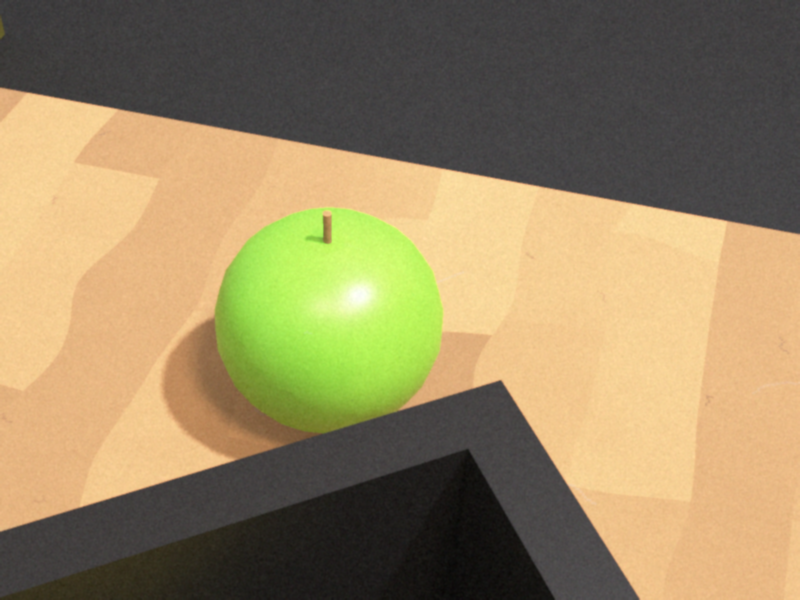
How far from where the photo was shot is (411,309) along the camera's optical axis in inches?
13.50

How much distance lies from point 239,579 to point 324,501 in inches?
0.85

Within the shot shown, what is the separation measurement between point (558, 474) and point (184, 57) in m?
1.478

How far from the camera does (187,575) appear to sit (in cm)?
21.0

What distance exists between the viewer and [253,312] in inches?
13.35

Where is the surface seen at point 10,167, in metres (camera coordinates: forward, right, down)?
(0.462, -0.144, -0.049)

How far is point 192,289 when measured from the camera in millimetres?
418

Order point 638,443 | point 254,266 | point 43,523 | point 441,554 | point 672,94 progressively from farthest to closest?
point 672,94
point 638,443
point 254,266
point 441,554
point 43,523

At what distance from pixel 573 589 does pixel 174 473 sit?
0.190 metres

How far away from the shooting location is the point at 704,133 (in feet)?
5.006

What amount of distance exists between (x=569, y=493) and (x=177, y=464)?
181 mm

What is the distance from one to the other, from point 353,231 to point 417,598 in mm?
131

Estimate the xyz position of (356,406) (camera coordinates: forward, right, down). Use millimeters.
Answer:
(344, -12, 29)

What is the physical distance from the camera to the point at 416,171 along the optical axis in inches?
18.35

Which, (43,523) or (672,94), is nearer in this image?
(43,523)

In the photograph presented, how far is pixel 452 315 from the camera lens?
0.412 m

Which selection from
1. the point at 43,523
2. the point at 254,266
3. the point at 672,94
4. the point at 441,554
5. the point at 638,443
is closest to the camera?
the point at 43,523

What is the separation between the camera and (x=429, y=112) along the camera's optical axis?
1.544m

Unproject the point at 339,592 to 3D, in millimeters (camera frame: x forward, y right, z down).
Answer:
(232, -11, 54)

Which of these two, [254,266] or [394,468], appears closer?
[394,468]

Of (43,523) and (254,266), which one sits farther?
(254,266)

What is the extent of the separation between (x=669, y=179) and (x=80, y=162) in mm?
1089

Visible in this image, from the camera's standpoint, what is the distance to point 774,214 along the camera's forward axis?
1419mm
